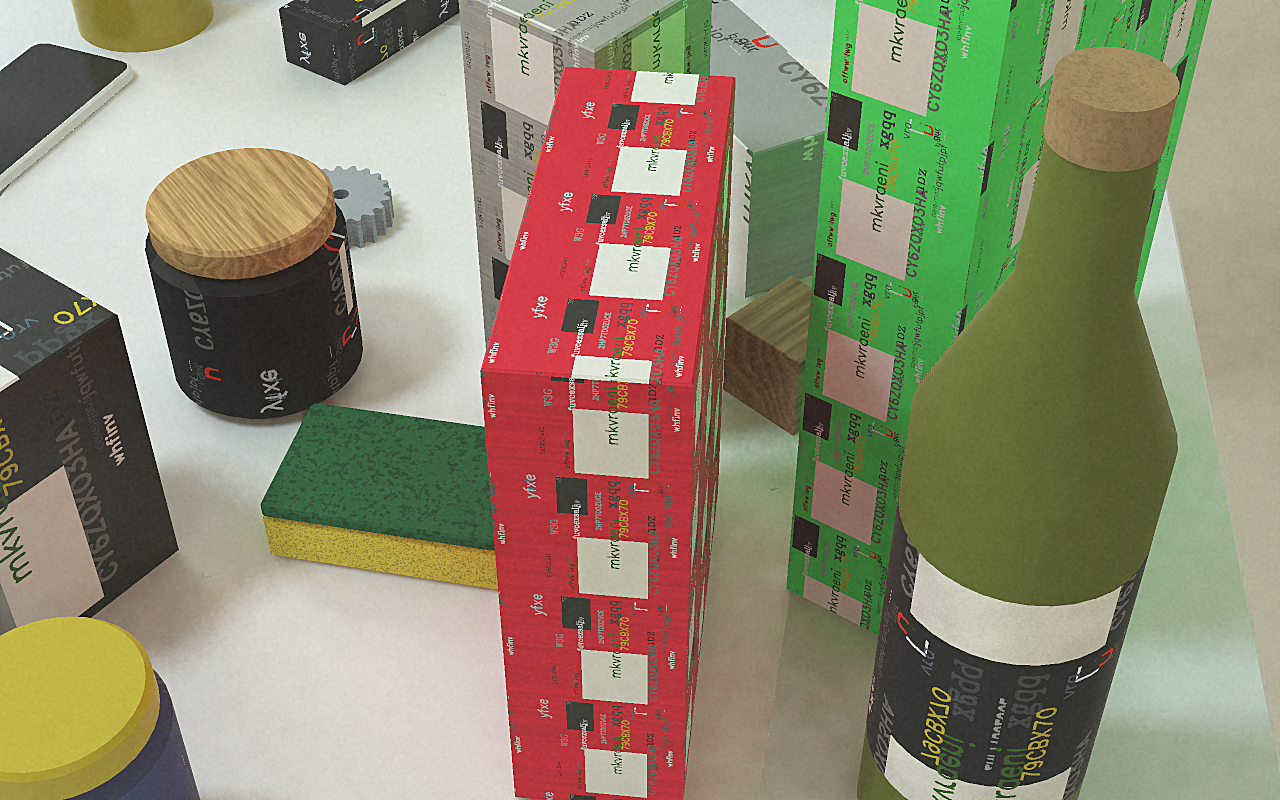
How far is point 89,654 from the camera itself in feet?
1.788

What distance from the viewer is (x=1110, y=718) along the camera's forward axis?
653 millimetres

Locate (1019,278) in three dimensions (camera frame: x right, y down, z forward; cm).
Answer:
(10.1, -3.2, 46.1)

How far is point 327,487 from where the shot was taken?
0.701m

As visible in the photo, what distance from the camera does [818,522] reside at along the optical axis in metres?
0.664

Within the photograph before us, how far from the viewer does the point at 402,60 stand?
39.44 inches

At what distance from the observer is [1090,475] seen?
1.538 feet

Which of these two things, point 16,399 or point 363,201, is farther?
point 363,201

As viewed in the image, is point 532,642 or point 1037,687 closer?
point 1037,687

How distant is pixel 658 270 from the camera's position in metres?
0.522

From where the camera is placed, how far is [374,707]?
2.153ft

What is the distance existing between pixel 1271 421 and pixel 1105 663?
1633 mm

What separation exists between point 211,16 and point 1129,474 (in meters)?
0.727

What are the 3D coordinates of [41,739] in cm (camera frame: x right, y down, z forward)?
(-18.0, 10.2, 52.1)

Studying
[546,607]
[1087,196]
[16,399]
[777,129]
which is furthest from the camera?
[777,129]

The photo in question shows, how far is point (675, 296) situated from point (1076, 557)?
137 mm

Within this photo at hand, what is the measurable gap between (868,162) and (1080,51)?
0.124 m

